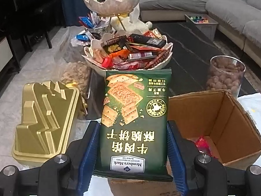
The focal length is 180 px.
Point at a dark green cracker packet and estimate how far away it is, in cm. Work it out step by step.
Location: (134, 123)
Edges: (100, 125), (166, 125)
Size in pixels = 166 - 100 = 66 px
Physical size ≈ 4.3 cm
Distance from the camera = focal length * physical size / size in pixels = 180 * 4.3 / 66 = 11.7 cm
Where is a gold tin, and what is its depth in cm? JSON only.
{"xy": [47, 120], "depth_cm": 29.9}
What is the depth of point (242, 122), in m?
0.264
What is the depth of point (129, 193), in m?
0.208
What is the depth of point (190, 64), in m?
0.670
